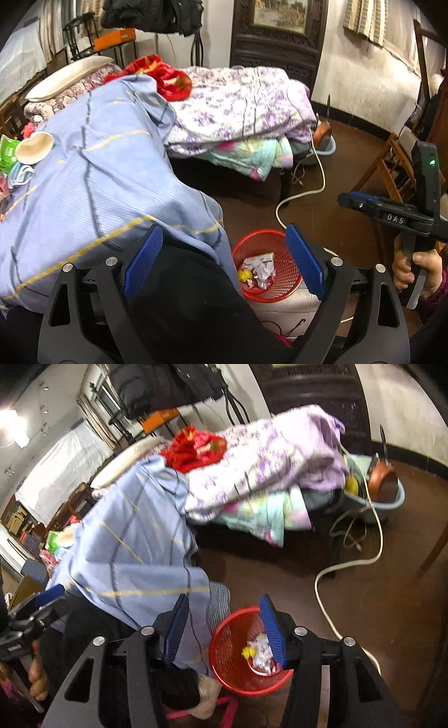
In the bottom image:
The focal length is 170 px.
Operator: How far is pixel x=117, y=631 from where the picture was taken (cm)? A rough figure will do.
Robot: Somewhere near 22 cm.
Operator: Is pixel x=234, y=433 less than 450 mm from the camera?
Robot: no
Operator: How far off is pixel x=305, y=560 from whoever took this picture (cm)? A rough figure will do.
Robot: The depth is 58 cm.
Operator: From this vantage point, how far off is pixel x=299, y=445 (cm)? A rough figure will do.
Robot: Maybe 26 cm.
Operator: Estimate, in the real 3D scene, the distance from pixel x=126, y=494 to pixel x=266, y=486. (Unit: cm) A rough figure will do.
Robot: Straight line: 36 cm.
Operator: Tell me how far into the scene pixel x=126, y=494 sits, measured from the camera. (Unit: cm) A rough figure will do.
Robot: Roughly 38 cm from the viewpoint.
